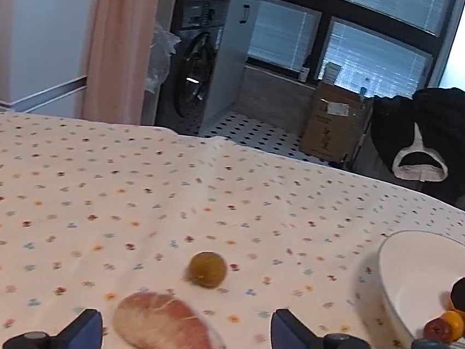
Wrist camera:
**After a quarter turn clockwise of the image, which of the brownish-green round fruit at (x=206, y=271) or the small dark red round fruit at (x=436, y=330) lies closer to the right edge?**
the brownish-green round fruit

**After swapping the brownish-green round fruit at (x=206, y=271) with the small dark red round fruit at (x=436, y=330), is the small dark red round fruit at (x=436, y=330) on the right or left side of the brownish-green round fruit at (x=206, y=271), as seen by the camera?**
left

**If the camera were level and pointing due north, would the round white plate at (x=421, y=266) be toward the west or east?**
east

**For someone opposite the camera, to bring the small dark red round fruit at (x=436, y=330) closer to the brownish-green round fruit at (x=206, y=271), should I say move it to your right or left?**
right

